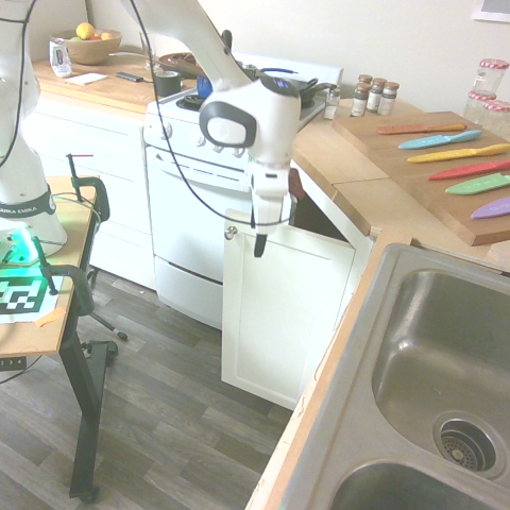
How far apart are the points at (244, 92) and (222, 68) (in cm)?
11.5
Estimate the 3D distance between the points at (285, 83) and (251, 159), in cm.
14.4
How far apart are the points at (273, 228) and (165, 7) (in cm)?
40.6
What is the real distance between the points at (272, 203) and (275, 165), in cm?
7.1
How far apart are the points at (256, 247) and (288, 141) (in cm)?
23.9
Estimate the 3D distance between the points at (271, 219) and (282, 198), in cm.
4.4
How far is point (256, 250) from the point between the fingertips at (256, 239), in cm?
5.0
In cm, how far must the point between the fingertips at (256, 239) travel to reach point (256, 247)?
5.5
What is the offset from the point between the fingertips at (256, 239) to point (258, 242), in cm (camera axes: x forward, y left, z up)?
-6.4, -0.1, -0.9
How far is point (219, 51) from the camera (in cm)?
77.4
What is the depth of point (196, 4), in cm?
69.1
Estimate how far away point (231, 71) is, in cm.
79.8
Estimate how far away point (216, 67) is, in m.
0.794
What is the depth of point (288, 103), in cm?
70.1
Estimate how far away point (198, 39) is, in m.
0.758
